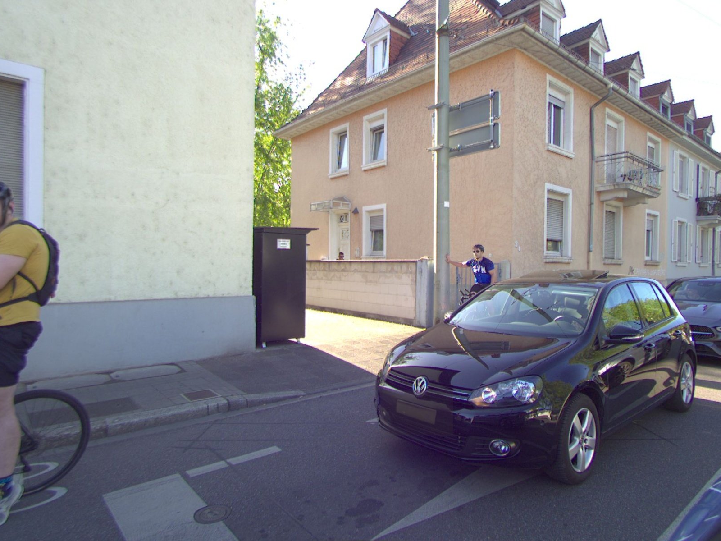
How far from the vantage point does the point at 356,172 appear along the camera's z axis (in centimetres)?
1723

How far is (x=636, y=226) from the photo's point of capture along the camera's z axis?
17.6 m

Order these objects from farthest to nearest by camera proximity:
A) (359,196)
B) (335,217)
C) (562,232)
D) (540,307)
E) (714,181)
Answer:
(714,181), (335,217), (359,196), (562,232), (540,307)

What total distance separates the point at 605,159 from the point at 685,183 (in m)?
9.91

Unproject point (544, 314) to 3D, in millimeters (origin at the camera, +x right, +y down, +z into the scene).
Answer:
(2139, 500, 5194)

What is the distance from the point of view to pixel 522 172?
485 inches

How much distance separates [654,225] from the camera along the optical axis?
19.5 meters

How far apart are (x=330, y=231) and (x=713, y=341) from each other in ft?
44.7

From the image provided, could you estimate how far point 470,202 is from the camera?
13.1 metres

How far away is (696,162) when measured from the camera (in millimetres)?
22386

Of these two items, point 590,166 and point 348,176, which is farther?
point 348,176

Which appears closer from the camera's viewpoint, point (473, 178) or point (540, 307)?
point (540, 307)

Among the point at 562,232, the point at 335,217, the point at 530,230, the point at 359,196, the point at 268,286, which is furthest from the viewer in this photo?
the point at 335,217

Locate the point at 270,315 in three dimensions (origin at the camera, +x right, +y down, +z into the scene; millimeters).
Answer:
(-1496, 729, 7466)

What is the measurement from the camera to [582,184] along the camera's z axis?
14526 mm

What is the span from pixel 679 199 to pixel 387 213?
14.9m

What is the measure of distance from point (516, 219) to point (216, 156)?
835cm

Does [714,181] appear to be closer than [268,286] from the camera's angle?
No

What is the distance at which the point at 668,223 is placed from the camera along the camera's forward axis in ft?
65.7

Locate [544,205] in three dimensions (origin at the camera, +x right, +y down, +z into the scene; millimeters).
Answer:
(5400, -1834, 13088)

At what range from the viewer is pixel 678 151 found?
20684 millimetres

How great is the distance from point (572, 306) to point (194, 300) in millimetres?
5257

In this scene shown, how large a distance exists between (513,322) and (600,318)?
0.86m
